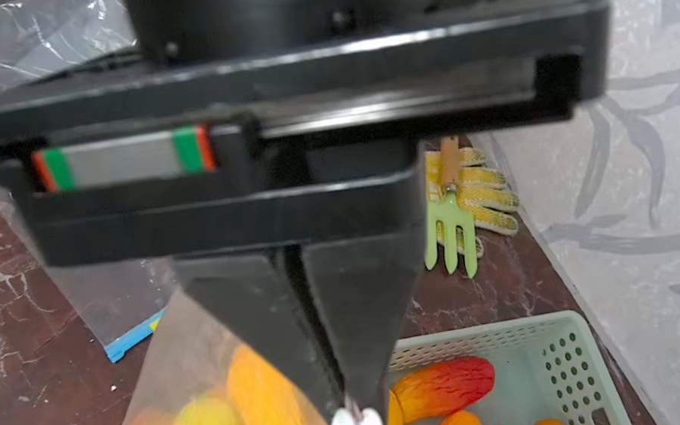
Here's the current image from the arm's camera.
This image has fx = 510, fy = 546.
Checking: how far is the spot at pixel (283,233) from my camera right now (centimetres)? 8.2
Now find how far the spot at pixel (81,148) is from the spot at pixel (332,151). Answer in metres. 0.038
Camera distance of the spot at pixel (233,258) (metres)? 0.088
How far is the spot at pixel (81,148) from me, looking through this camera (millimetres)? 79
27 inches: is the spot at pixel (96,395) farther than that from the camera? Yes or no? No
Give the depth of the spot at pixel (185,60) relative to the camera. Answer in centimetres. 7.8
